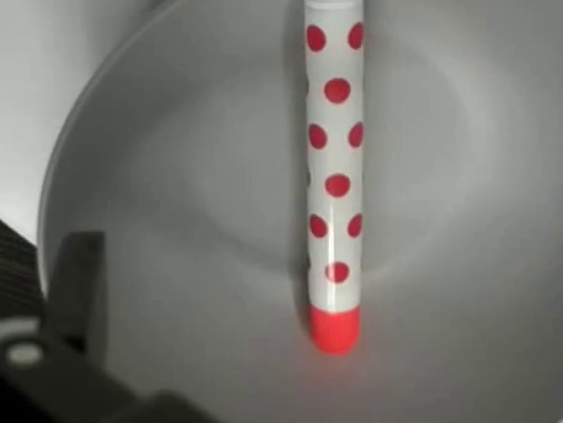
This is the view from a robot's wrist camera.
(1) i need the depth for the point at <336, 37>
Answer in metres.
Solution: 0.256 m.
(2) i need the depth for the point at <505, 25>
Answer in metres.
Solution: 0.264 m.
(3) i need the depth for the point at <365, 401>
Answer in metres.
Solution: 0.306 m.
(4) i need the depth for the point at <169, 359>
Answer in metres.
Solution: 0.273 m.
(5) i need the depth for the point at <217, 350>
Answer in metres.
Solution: 0.292 m.
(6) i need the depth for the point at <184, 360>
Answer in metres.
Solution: 0.280 m.
